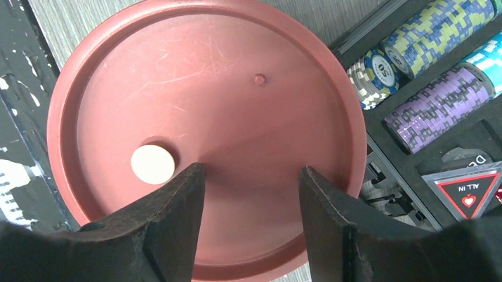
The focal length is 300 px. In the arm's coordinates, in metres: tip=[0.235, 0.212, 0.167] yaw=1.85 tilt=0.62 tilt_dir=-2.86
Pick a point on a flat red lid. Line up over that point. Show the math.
Flat red lid: pixel (229, 104)
Spot straight below the gripper: (250, 172)
Error right in the image ≈ -0.009 m
Error up in the image ≈ 0.034 m
Image right, in the arm's axes = (cos(yaw), sin(yaw)) = (cos(1.85), sin(1.85)) = (-0.276, 0.961)
Image up, in the arm's axes = (-sin(yaw), cos(yaw)) = (-0.961, -0.276)
Move = error right × image right + error up × image up = -0.009 × (-0.276, 0.961) + 0.034 × (-0.961, -0.276) = (-0.030, -0.018) m
New position = tip + move = (0.235, 0.212) + (-0.030, -0.018) = (0.205, 0.194) m
Length of the move = √((-0.030)² + (-0.018)²) = 0.035 m
Lined up already (within 0.02 m)? 0.035 ≥ 0.02, so no
